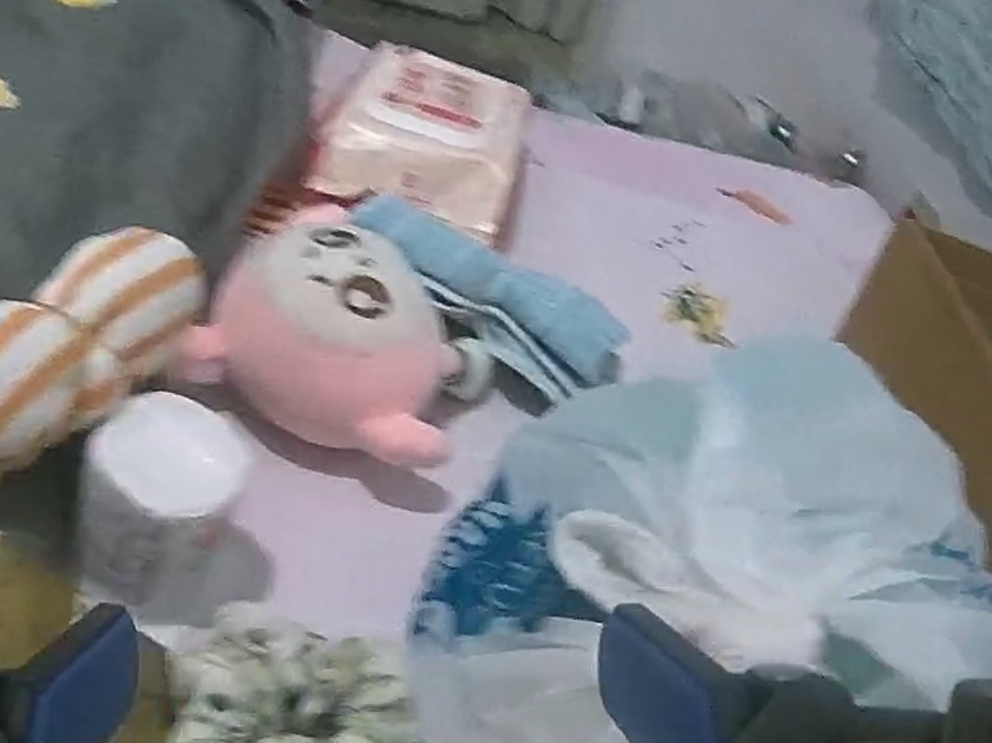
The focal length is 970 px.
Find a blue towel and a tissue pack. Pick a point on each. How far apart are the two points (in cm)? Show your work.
Blue towel: at (489, 291), depth ≈ 43.1 cm
Tissue pack: at (424, 135), depth ≈ 51.1 cm
Difference across the image ≈ 9.6 cm
Depth difference = 51.1 - 43.1 = 8.0 cm
Straight-line distance = √(difference across the image² + depth difference²) = √(9.6² + 8.0²) = 12.5 cm
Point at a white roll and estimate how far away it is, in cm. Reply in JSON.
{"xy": [165, 498], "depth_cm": 27.0}
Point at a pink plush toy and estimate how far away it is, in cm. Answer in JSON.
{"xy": [327, 330], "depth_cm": 34.7}
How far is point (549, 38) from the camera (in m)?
2.35
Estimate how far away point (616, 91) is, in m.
2.09
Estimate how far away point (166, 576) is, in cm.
28.8
